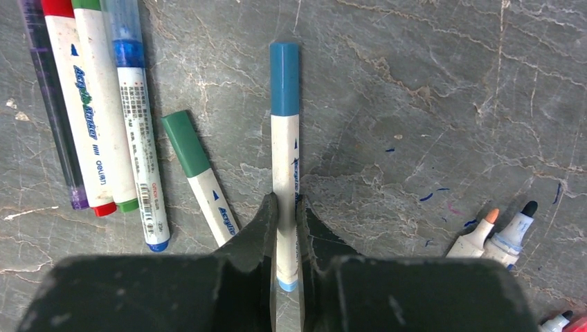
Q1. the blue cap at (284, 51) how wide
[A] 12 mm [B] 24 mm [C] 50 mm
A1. A

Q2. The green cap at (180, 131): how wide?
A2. 12 mm

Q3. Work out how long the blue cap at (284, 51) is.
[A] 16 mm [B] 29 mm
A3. B

